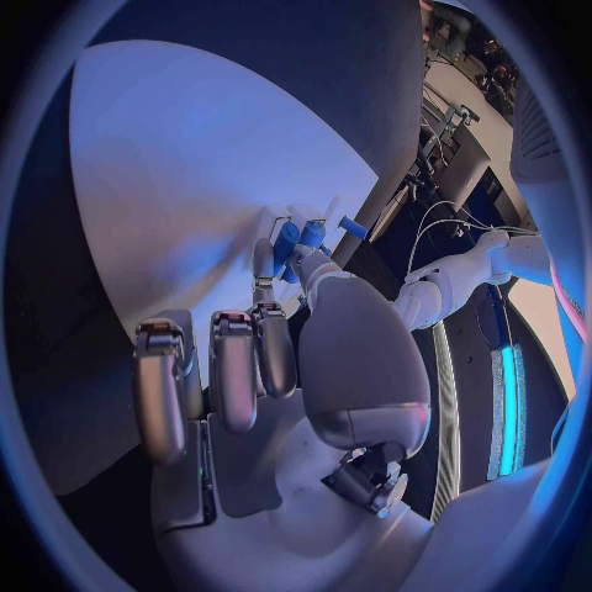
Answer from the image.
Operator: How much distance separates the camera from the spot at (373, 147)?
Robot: The camera is 17.8 centimeters from the spot at (373, 147).
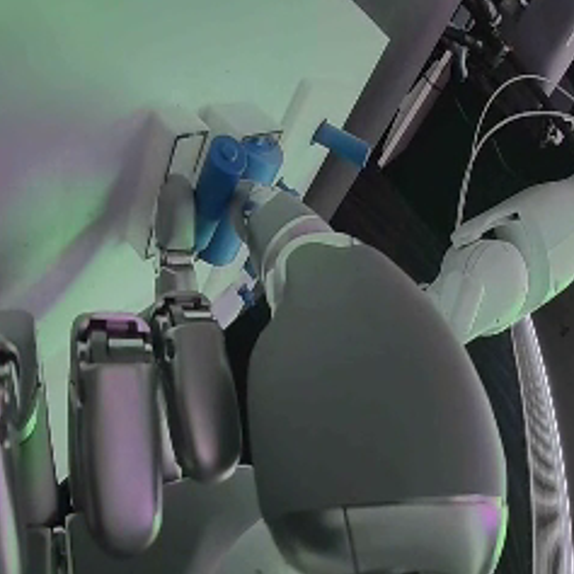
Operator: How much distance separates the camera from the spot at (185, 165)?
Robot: The camera is 12.1 centimeters from the spot at (185, 165).
